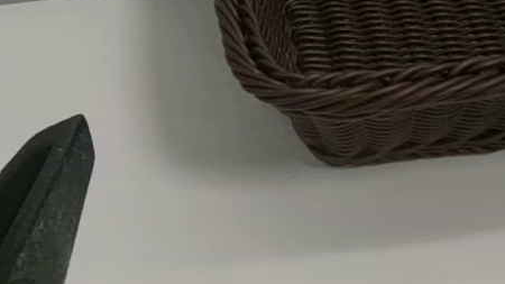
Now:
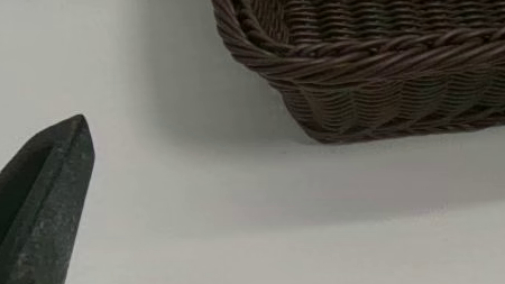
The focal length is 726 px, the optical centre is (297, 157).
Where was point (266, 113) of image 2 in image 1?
[274, 135]
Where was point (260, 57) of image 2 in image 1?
[270, 88]
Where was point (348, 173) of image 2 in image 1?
[358, 198]
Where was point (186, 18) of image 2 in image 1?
[191, 34]
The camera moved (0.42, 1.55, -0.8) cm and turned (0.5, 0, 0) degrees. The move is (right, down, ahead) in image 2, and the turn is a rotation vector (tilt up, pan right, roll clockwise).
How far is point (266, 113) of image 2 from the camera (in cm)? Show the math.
In image 1: (274, 135)
Lens distortion: small
Without the rotation = (274, 135) rotated by (-0.5, 0, 0) degrees = (274, 141)
Parallax in y = 141 - 113 = 28 px
Pixels from centre = 141 - 157 = -16 px
Depth = (focal length * move down - pixels from centre * move ahead) / parallax = (726 * 1.55 - (-16) * (-0.8)) / 28 = (1125.3 - 12.8) / 28 = 1112.5 / 28 = 39.7 cm
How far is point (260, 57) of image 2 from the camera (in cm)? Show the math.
In image 1: (270, 88)
Lens distortion: small
Without the rotation = (270, 88) rotated by (-0.5, 0, 0) degrees = (270, 94)
Parallax in y = 94 - 57 = 37 px
Pixels from centre = 94 - 157 = -63 px
Depth = (focal length * move down - pixels from centre * move ahead) / parallax = (726 * 1.55 - (-63) * (-0.8)) / 37 = (1125.3 - 50.4) / 37 = 1074.9 / 37 = 29.1 cm
